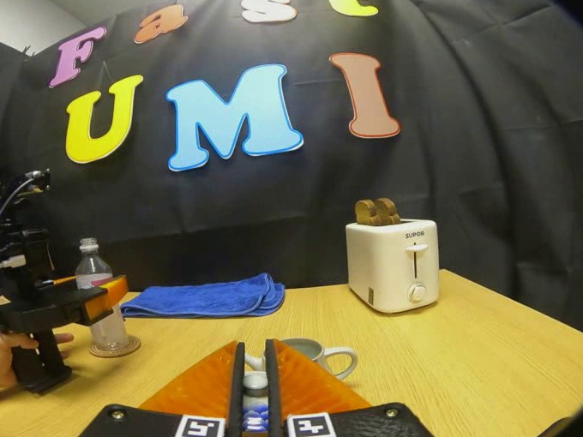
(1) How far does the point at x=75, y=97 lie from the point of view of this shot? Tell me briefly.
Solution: 0.641 metres.
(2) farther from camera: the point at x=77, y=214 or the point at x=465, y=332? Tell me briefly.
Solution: The point at x=77, y=214 is further away.
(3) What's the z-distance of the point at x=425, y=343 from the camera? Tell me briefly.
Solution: Around 0.305 metres.
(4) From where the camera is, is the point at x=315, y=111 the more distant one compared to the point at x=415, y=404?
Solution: yes
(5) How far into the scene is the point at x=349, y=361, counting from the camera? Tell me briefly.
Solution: About 0.299 metres from the camera.
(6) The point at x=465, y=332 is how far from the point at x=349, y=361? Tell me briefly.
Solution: ~0.178 metres
